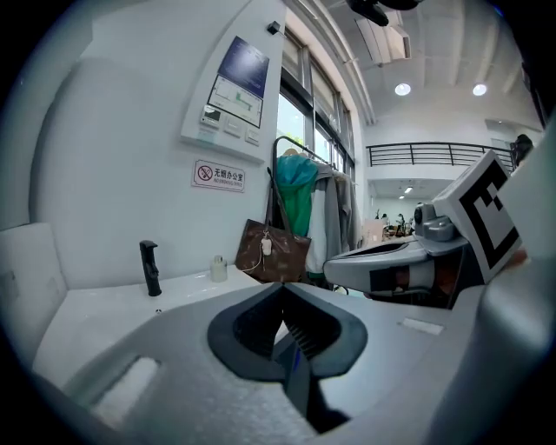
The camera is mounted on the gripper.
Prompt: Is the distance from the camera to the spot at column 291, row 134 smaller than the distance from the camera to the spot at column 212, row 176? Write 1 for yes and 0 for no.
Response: 0

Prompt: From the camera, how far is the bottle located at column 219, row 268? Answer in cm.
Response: 46.2

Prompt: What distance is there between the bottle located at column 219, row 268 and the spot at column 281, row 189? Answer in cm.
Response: 53.8

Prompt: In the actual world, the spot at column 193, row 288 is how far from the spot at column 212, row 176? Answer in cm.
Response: 45.3

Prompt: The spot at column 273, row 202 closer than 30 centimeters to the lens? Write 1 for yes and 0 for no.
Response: 0

